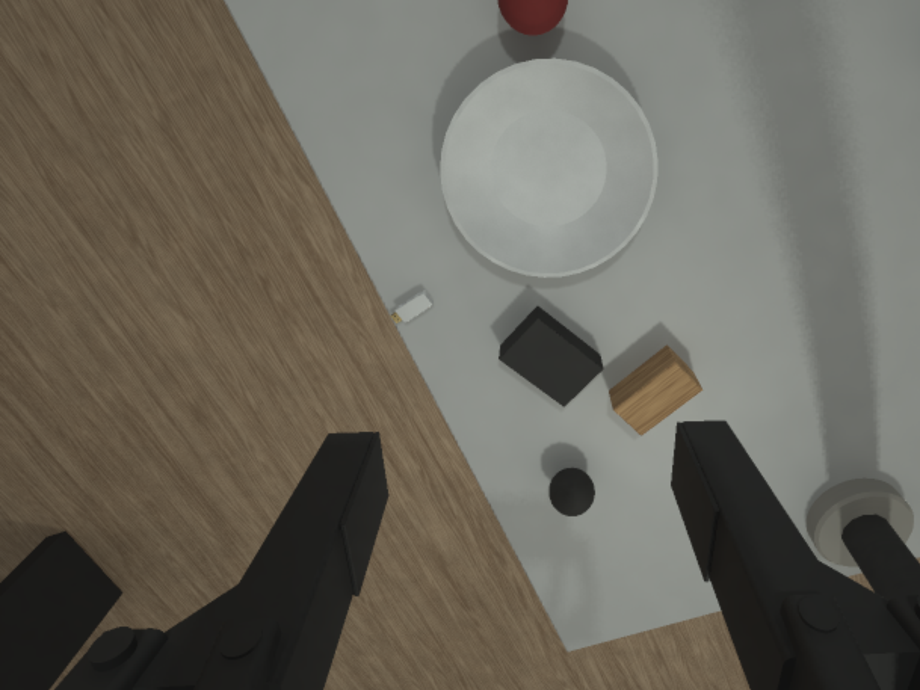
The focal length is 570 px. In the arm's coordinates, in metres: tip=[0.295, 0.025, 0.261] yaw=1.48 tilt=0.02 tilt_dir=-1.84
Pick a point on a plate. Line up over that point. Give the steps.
Plate: pixel (549, 168)
Going straight down, the gripper lands at: (531, 171)
Offset right in the image ≈ 0.013 m
Offset up in the image ≈ 0.001 m
Image right, in the arm's axes = (cos(yaw), sin(yaw)) = (cos(1.48), sin(1.48)) = (0.091, 0.996)
Image up, in the arm's axes = (-sin(yaw), cos(yaw)) = (-0.996, 0.091)
Move = offset right * image right + offset up * image up = 0.013 * (0.091, 0.996) + 0.001 * (-0.996, 0.091) = (0.000, 0.013) m
Goal = tip + move = (0.295, 0.025) + (0.000, 0.013) = (0.295, 0.038) m
Distance to move = sqrt(0.000^2 + 0.013^2) = 0.013 m
Lined up to begin with (within 0.02 m)? 0.013 < 0.02, so yes
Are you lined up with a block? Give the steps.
Block: pixel (550, 357)
Going straight down, the gripper lands at: (531, 171)
Offset right in the image ≈ 0.013 m
Offset up in the image ≈ -0.137 m
Image right, in the arm's axes = (cos(yaw), sin(yaw)) = (cos(1.48), sin(1.48)) = (0.091, 0.996)
Image up, in the arm's axes = (-sin(yaw), cos(yaw)) = (-0.996, 0.091)
Move = offset right * image right + offset up * image up = 0.013 * (0.091, 0.996) + (-0.137) * (-0.996, 0.091) = (0.138, 0.000) m
Goal = tip + move = (0.295, 0.025) + (0.138, 0.000) = (0.433, 0.025) m
Distance to move = sqrt(0.138^2 + 0.000^2) = 0.138 m
Lined up (within 0.02 m)? 0.138 >= 0.02, so no
